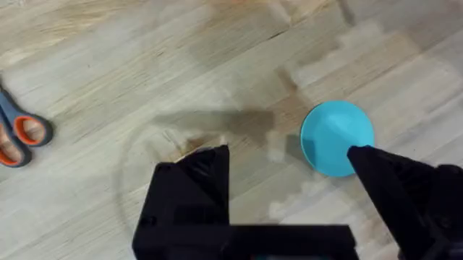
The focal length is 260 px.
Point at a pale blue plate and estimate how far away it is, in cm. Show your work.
Location: (336, 128)
Edge pixels: (314, 167), (357, 106)
Size in pixels = √((357 − 314)² + (167 − 106)²) = 75 px
Real size ≈ 11.5 cm
Distance = focal length × real size ÷ size in pixels = 260 × 11.5 ÷ 75 = 39.9 cm
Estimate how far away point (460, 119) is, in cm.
42.5
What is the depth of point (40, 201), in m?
0.364
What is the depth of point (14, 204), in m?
0.361
